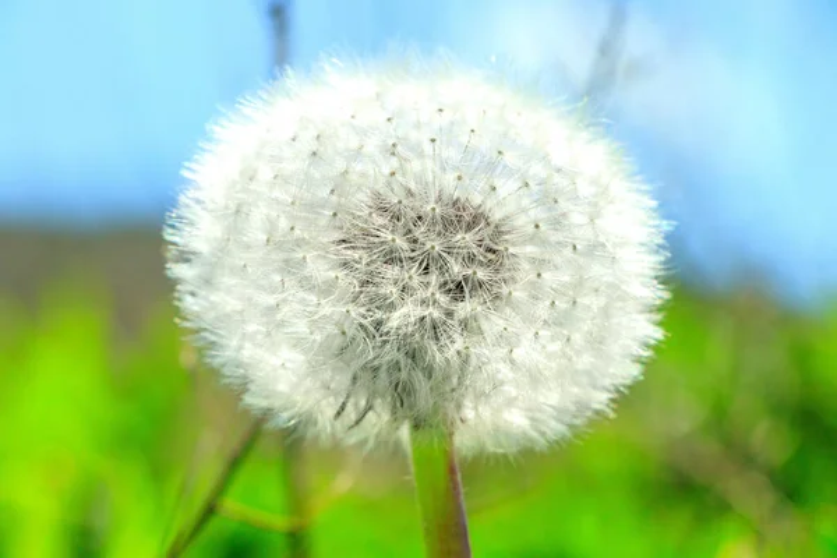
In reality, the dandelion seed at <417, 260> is 0.045 m wide.
